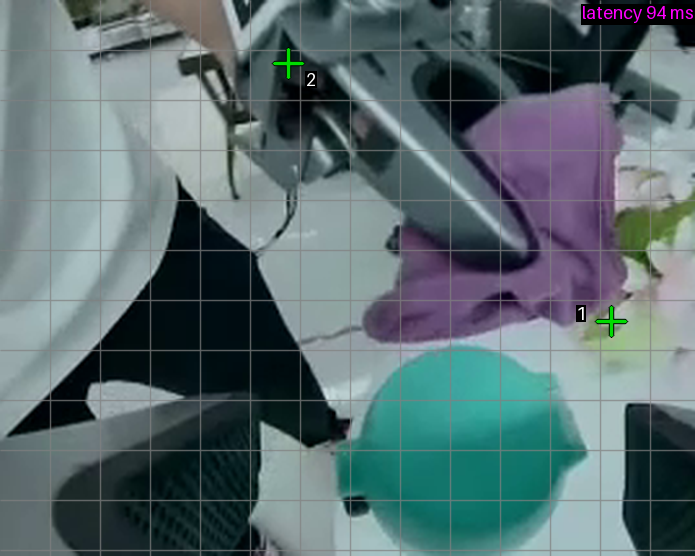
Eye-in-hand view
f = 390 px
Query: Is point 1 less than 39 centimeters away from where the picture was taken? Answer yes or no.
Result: yes
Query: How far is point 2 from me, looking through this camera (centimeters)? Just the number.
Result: 14.0
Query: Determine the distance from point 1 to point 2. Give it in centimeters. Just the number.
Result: 27.7
